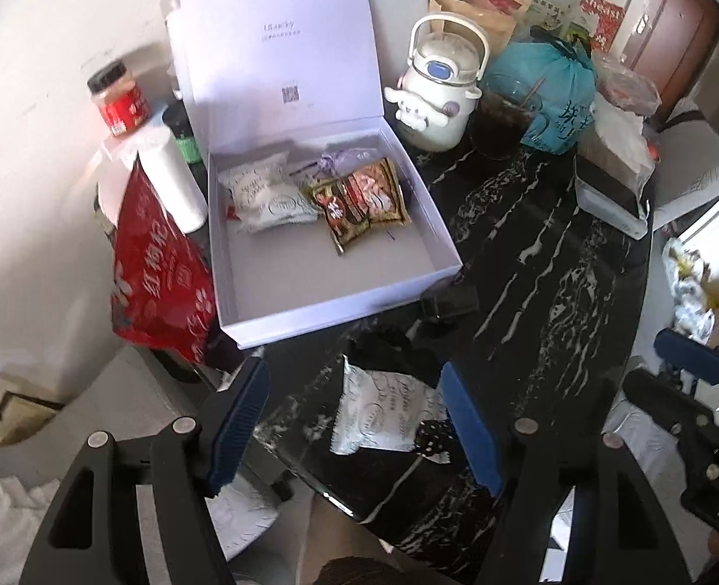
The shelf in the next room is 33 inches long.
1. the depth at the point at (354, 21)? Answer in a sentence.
The depth is 312 millimeters.
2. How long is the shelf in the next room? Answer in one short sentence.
The shelf is 33 inches long.
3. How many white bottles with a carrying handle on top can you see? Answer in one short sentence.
I can see one white bottle with a carrying handle.
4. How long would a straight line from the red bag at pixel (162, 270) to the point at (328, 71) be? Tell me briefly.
Roughly 325 millimeters in a straight line.
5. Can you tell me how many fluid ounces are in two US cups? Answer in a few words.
16 fluid ounces
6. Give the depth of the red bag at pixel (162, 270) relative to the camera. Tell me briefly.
Looks like 255 millimeters.
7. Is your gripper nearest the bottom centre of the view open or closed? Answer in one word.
Open
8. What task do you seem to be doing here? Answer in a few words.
Packing wrapped snacks into a box
